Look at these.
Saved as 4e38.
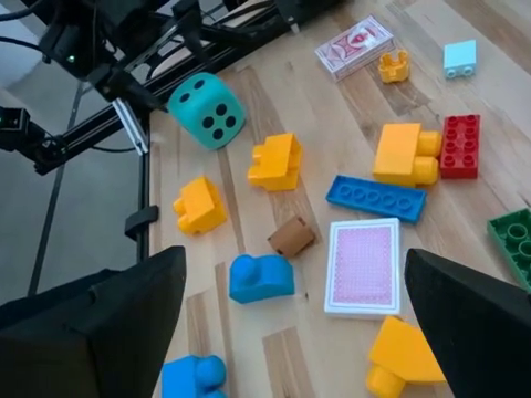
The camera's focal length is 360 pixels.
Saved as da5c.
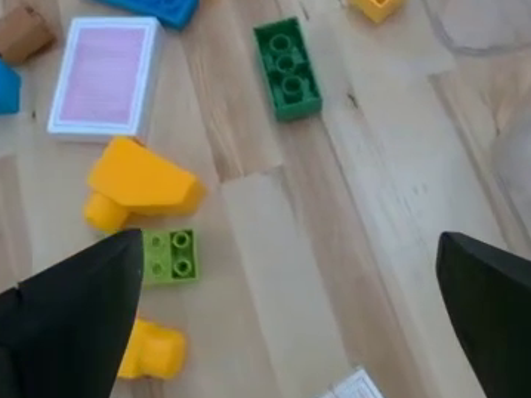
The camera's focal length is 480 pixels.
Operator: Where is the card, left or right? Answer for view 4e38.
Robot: right
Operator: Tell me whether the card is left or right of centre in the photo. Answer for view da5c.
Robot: left
